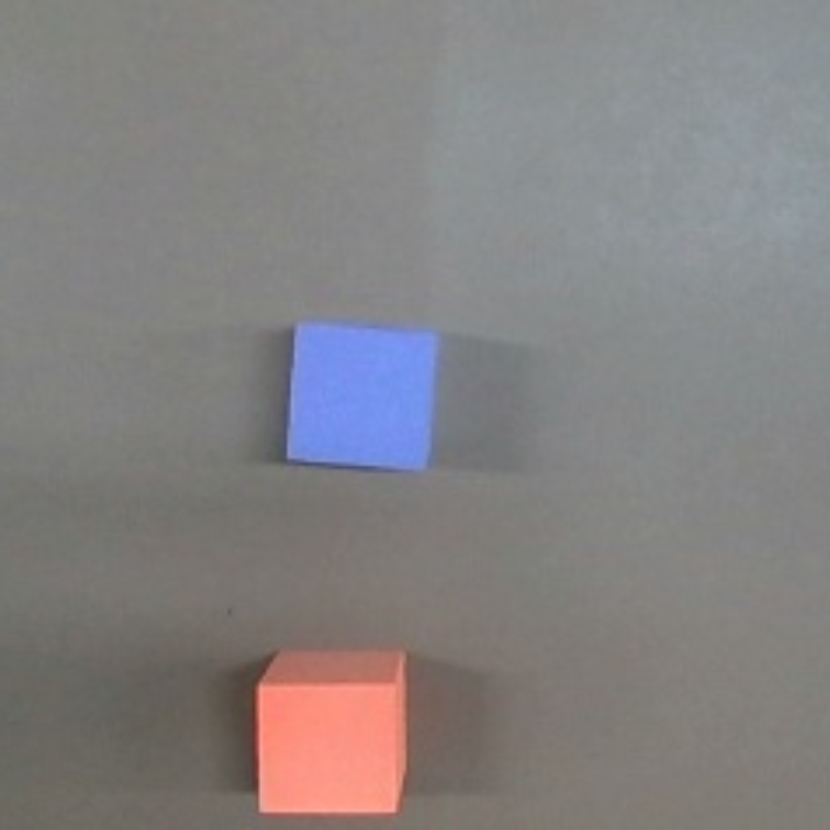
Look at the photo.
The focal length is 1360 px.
From the orange block at 330,705 to the sky-blue block at 362,379: what is the 3D move in camera-relative left/right, up/down and forward/back? Give it in inches.
Answer:
0.7 to the right, 5.7 up, 0.8 back
With an aperture of 6 in, is the gripper wide enough for the sky-blue block at 362,379? Yes or no?
Answer:
Yes
is a 1 in opening between the fingers wide enough for the orange block at 330,705? Yes or no?
Answer:
No
